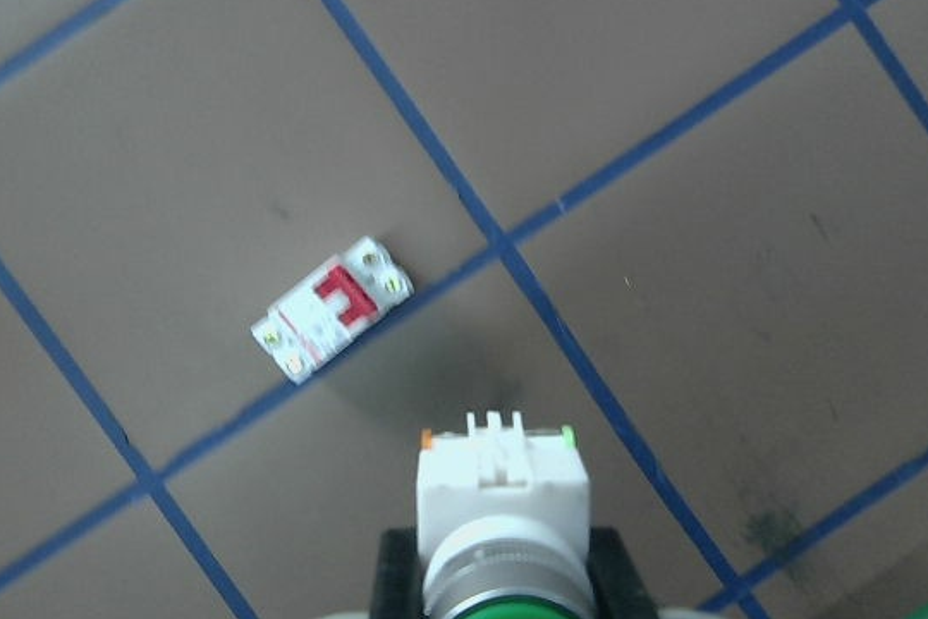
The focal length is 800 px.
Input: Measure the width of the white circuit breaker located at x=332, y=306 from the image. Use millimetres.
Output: 38 mm
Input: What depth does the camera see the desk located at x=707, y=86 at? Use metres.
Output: 0.447 m
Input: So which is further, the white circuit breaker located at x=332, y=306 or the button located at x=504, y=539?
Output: The white circuit breaker
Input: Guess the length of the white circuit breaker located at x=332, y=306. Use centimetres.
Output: 8.0 cm
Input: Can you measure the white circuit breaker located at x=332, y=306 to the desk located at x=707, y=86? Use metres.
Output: 0.245 m
